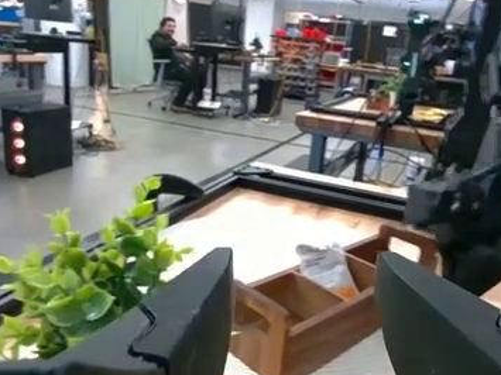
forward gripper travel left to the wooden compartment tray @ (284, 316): 0.196 m
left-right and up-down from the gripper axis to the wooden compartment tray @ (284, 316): 0.002 m left / 0.149 m down
